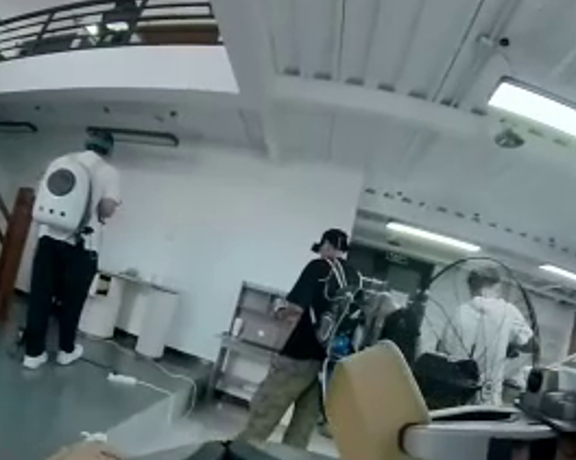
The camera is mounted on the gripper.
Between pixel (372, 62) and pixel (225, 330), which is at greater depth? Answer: pixel (225, 330)
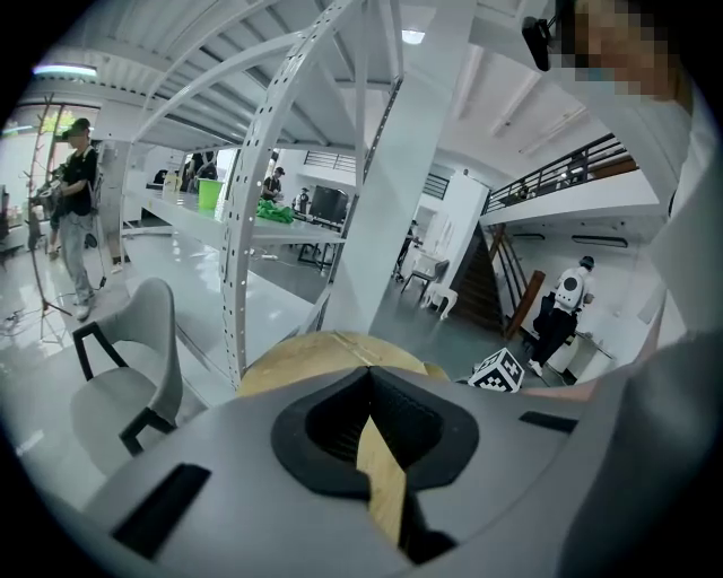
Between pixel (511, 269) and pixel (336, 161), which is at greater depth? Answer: pixel (336, 161)
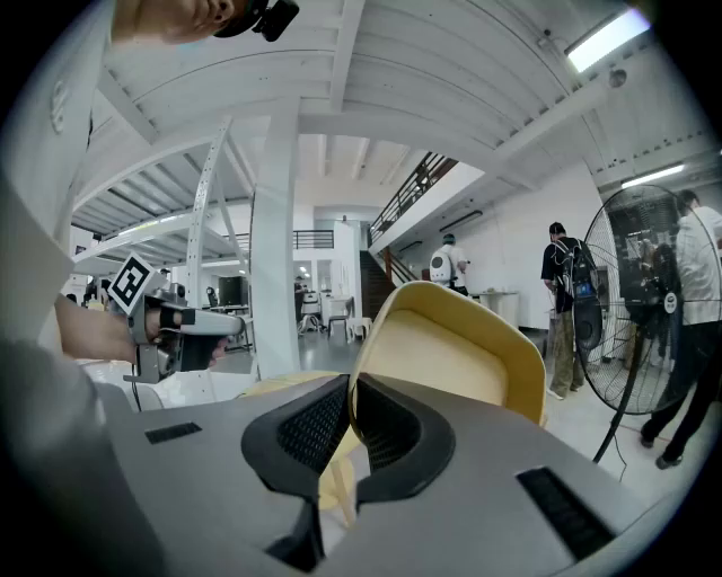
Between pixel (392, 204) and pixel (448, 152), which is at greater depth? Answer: pixel (392, 204)
